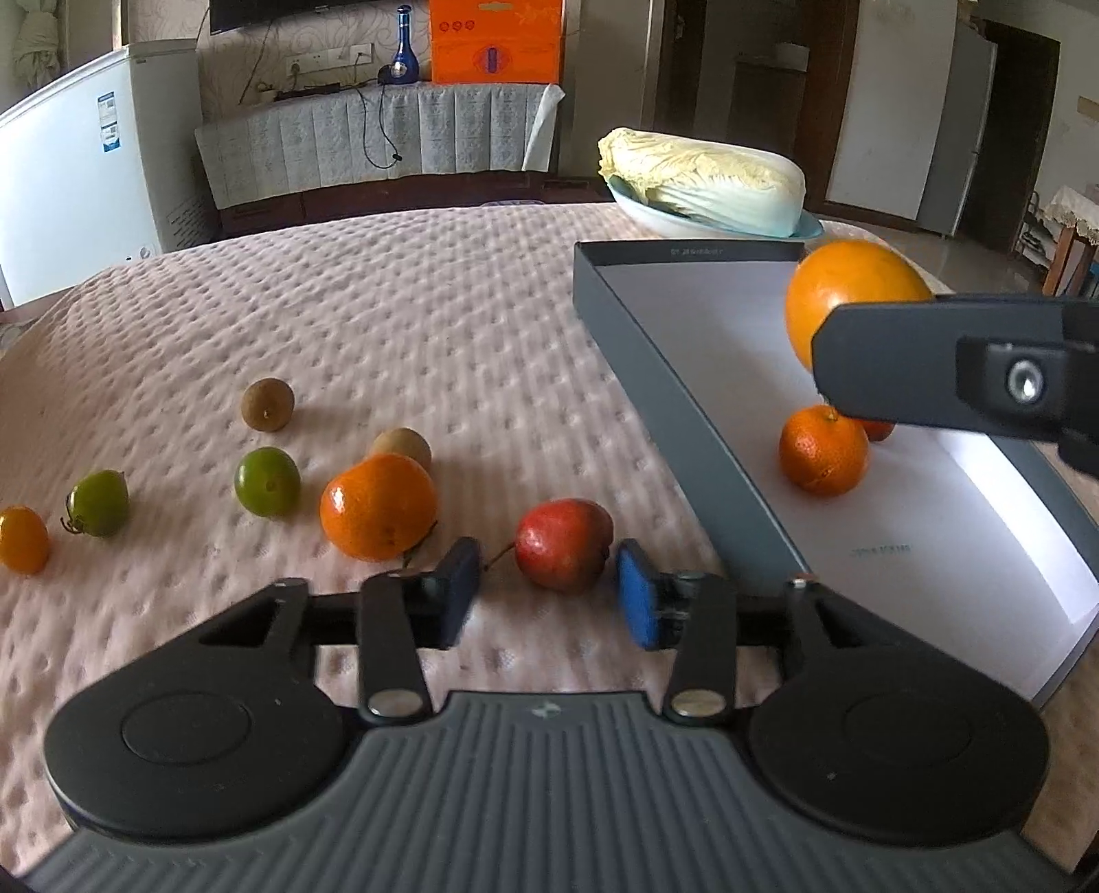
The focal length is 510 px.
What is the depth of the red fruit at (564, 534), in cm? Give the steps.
Real size: about 3.0 cm
Endpoints: (550, 589), (575, 498)
Size in pixels = sqrt((575 - 550)^2 + (589 - 498)^2) = 94 px
Distance from the camera = focal length * real size / size in pixels = 510 * 3.0 / 94 = 16.3 cm
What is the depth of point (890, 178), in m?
2.096
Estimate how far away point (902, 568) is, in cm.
16.6
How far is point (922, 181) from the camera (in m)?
2.115
